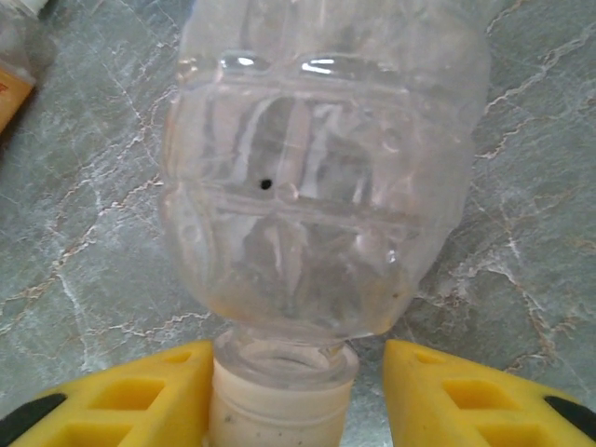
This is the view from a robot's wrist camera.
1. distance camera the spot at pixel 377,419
4.2in
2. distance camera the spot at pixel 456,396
2.8in
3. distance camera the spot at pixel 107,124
5.5in
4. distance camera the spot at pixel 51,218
5.8in
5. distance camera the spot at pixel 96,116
5.6in
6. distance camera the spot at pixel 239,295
3.0in
